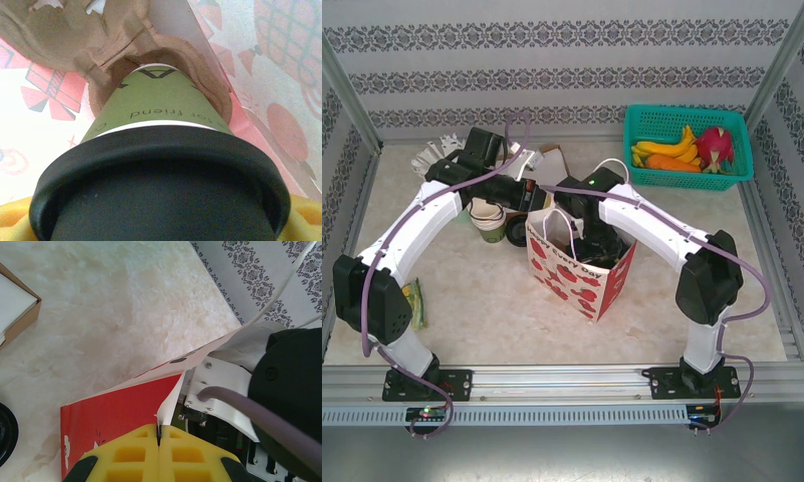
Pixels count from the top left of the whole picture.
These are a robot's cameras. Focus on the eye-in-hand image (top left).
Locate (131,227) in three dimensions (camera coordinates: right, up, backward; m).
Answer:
(-0.008, -0.028, -0.052)

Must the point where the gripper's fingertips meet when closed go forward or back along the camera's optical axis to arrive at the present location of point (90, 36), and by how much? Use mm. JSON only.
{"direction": "forward", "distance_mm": 67}

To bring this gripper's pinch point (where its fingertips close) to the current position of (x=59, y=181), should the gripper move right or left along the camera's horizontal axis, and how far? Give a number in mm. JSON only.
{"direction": "left", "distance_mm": 31}

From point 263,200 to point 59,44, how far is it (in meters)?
0.176

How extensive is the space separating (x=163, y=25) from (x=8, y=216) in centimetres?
16.5

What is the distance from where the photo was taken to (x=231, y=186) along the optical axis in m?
0.063

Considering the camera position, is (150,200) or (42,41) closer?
(150,200)

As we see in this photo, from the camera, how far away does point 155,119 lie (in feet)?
0.251

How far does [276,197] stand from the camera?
0.065 m

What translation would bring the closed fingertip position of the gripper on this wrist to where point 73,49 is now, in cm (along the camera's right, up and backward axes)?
(-7.3, 9.6, -6.9)

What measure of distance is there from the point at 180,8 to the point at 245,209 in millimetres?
159

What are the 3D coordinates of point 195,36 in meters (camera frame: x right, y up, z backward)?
(0.031, 0.077, -0.175)

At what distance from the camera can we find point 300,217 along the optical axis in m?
0.063

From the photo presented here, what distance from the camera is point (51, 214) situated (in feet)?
0.213

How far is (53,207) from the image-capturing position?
64 mm

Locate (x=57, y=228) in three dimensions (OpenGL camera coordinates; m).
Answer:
(-0.030, -0.031, -0.057)

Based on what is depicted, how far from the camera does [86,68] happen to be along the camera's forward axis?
0.537ft

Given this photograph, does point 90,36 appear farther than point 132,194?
Yes

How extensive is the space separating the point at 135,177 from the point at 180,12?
15.2 centimetres

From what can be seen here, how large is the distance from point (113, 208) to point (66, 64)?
14.2cm

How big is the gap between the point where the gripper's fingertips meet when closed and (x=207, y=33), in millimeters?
143

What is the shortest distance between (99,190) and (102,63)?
0.407 ft

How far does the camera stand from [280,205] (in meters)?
0.065

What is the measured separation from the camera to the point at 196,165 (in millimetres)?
63

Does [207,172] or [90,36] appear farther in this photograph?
[90,36]
